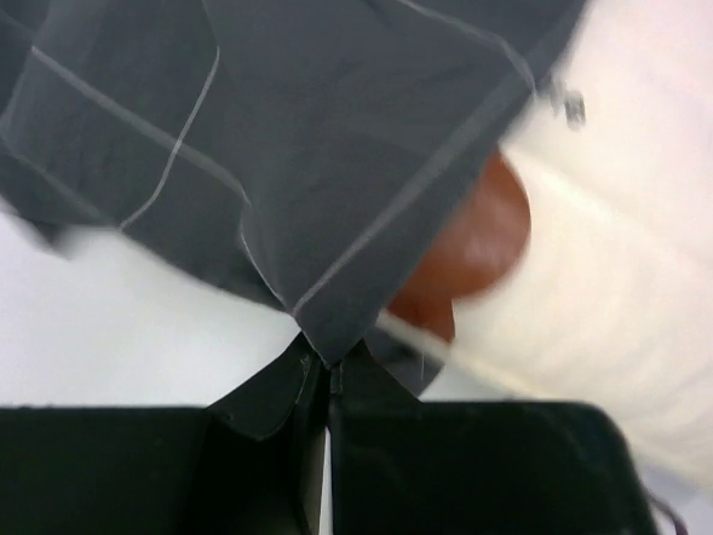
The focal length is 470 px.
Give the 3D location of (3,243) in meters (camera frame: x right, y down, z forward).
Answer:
(-0.311, -0.021, 0.407)

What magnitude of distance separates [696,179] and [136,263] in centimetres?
39.4

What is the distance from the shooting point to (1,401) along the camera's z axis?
44.4 centimetres

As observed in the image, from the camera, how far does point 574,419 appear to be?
0.03 metres

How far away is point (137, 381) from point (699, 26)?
466 millimetres

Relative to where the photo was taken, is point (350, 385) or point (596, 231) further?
point (596, 231)

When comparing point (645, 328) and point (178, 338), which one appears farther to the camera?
point (178, 338)

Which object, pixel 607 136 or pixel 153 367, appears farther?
pixel 153 367

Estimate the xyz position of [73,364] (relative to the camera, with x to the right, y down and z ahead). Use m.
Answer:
(-0.261, 0.090, 0.426)

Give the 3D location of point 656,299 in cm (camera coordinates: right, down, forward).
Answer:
(15.5, 1.7, 24.3)

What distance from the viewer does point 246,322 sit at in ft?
1.30

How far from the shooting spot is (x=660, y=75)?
231 millimetres

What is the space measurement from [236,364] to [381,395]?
0.35 meters

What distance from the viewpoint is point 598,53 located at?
0.23m

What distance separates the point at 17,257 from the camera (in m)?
0.41

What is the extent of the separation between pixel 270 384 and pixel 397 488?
0.06 m

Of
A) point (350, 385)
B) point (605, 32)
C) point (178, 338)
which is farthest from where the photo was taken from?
point (178, 338)

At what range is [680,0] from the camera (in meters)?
0.22

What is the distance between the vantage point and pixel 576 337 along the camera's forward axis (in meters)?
0.24

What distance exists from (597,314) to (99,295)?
0.39 m

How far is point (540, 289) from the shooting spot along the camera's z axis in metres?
0.24

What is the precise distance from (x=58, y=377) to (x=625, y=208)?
474 mm

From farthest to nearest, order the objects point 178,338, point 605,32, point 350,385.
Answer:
point 178,338 > point 605,32 > point 350,385
